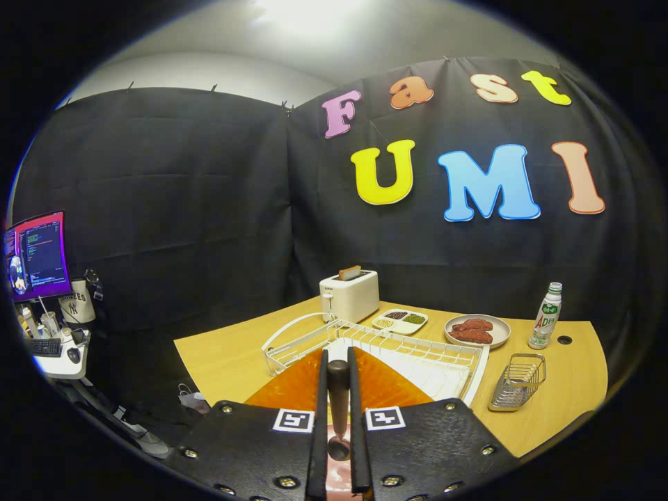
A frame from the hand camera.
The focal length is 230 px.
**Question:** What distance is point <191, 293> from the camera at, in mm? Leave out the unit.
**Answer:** 944

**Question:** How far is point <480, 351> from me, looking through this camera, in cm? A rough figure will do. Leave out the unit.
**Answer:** 32

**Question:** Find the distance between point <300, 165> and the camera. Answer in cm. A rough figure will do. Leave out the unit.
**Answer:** 127

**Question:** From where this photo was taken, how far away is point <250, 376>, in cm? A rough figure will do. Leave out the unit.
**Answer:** 40

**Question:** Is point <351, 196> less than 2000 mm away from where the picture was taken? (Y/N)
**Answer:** Y.

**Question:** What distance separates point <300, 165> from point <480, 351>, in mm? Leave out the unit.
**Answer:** 1326

